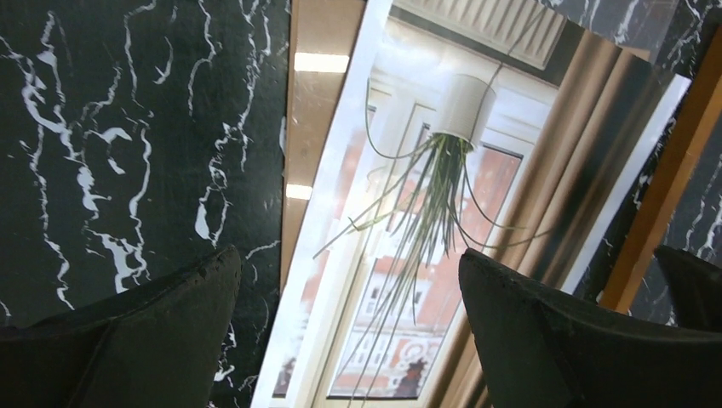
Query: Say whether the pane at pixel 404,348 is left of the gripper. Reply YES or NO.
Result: NO
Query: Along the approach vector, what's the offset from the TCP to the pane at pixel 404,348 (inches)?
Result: 1.5
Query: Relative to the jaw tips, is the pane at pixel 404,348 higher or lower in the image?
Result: lower
